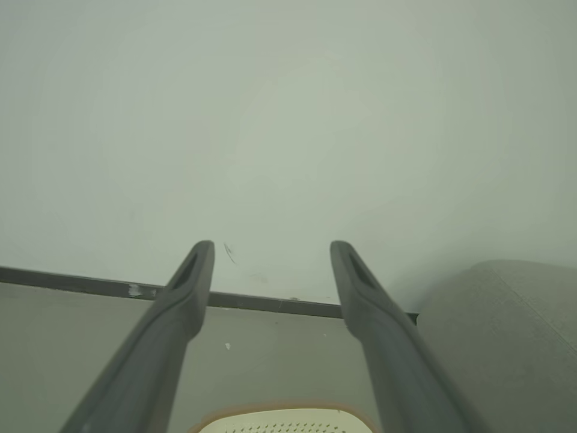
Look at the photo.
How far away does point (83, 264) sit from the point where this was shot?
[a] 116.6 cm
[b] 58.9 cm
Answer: [b] 58.9 cm
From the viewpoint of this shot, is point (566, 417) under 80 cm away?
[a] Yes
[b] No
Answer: [a] Yes
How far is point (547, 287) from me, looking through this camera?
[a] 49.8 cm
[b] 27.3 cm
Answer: [a] 49.8 cm
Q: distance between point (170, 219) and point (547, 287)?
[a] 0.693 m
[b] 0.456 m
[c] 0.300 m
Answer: [a] 0.693 m
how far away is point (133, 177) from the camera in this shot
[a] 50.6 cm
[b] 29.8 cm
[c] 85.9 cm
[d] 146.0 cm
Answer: [a] 50.6 cm
